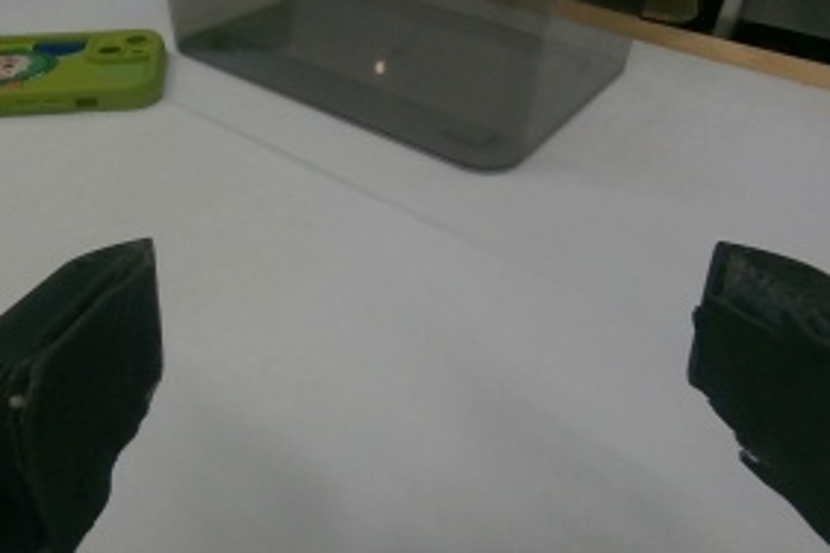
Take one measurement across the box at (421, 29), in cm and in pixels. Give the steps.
Real size ≈ 22.7 cm
Edge pixels: (175, 29), (601, 29)
Apparent size = 601 − 175 = 426 px
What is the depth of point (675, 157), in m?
0.298
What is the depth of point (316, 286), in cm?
22.6
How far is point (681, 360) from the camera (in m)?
0.203
